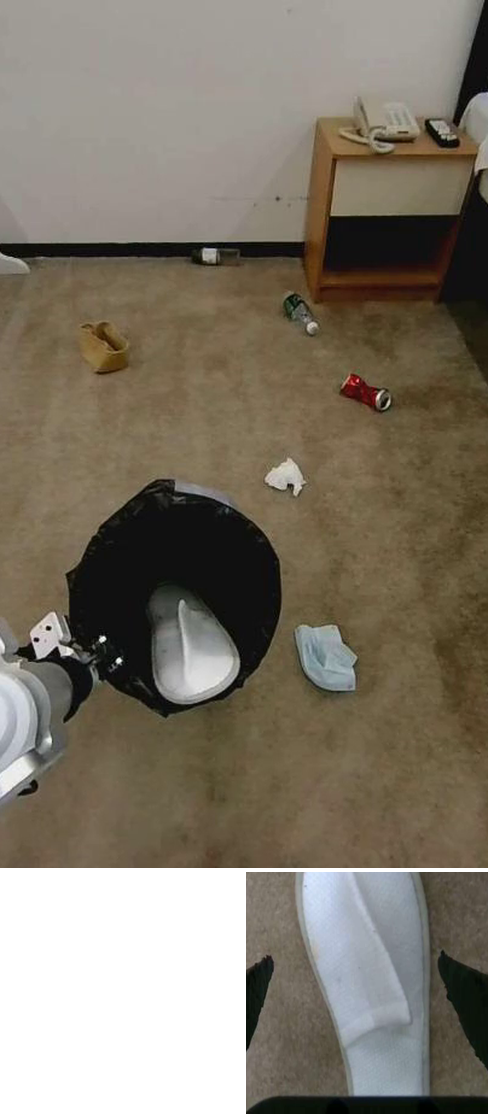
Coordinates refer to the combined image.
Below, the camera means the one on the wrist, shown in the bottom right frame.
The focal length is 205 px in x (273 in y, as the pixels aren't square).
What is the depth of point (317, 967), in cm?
20.6
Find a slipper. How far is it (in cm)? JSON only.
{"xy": [365, 938], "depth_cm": 15.7}
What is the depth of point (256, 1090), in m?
0.280
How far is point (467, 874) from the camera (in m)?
0.174
